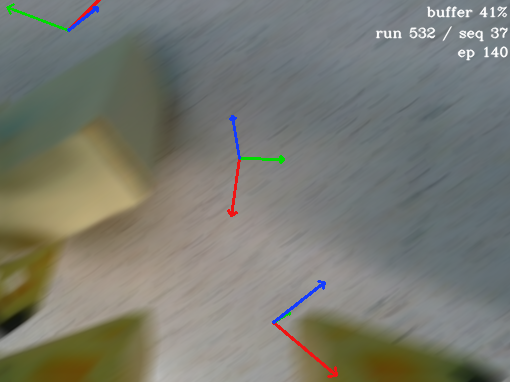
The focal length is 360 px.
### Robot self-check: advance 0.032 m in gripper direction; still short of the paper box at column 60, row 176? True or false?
True

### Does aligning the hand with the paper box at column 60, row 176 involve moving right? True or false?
False

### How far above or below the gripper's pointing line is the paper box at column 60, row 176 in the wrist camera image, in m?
up 0.015

